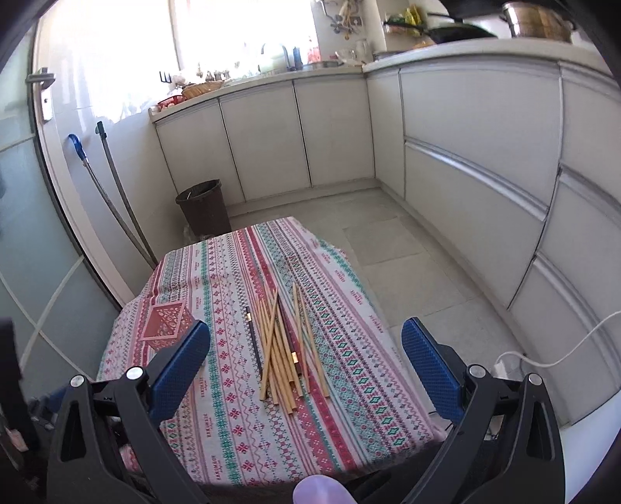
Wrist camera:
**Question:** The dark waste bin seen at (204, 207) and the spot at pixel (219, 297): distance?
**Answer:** 0.724 m.

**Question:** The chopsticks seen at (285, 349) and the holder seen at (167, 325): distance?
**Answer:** 0.224 m.

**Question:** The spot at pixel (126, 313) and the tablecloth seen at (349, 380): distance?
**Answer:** 0.574 m.

